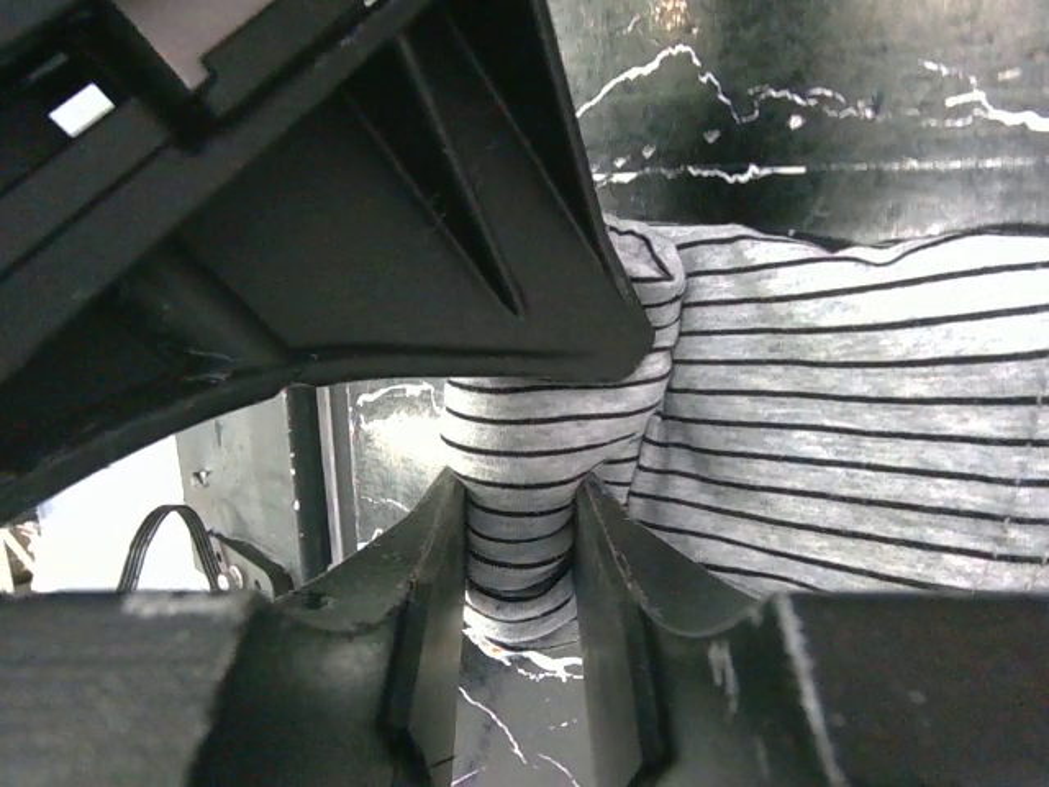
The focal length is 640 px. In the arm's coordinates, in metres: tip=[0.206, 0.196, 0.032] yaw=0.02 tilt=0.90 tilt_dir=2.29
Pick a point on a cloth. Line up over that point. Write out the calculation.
Cloth: at (828, 425)
Spot straight below the gripper: (586, 457)
Offset right in the picture: about 0.059 m
Offset up in the picture: about 0.019 m
Picture right, in the arm's axes = (cos(yaw), sin(yaw)) = (cos(0.02), sin(0.02)) = (1.000, 0.020)
Picture up, in the arm's axes = (-sin(yaw), cos(yaw)) = (-0.020, 1.000)
Move = offset right * picture right + offset up * picture up = 0.059 * (1.000, 0.020) + 0.019 * (-0.020, 1.000) = (0.059, 0.020) m
Goal = tip + move = (0.206, 0.196) + (0.059, 0.020) = (0.265, 0.216) m
Length of the move = sqrt(0.059^2 + 0.020^2) = 0.062 m
Lined up before the move (within 0.02 m)? 0.062 >= 0.02, so no
